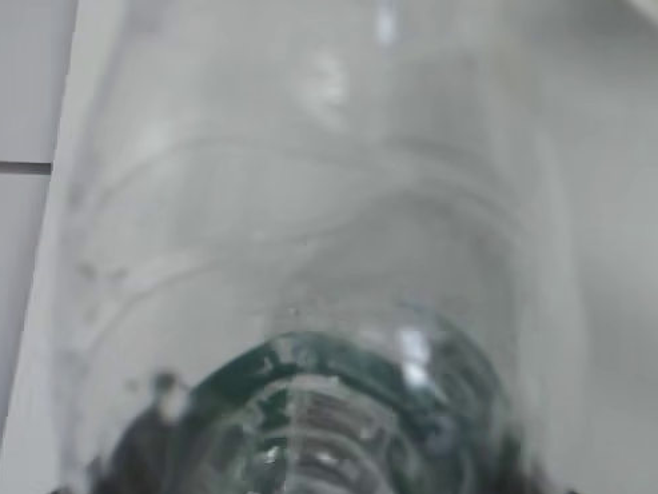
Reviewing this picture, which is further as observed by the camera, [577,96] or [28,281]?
[28,281]

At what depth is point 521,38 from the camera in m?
0.230

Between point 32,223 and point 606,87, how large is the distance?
1.156 feet

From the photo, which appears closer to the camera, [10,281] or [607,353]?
[607,353]

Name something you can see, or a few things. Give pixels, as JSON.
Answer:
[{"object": "bottle", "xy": [320, 254]}]

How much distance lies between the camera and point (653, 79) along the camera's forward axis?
20.5 cm

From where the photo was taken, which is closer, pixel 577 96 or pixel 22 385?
pixel 577 96

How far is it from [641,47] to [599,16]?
17mm

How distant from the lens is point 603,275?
0.710 feet

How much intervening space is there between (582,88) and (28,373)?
384 millimetres

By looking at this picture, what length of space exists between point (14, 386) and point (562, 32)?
408 mm

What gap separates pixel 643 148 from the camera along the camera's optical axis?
20.8cm

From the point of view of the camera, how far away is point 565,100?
0.725 feet

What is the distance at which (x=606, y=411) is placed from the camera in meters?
0.218

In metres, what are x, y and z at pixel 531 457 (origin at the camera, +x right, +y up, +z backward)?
(0.070, -0.072, -0.231)

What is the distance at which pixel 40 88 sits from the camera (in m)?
0.391

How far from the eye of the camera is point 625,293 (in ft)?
0.699

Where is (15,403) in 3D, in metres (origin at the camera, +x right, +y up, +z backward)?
(-0.216, -0.108, -0.448)
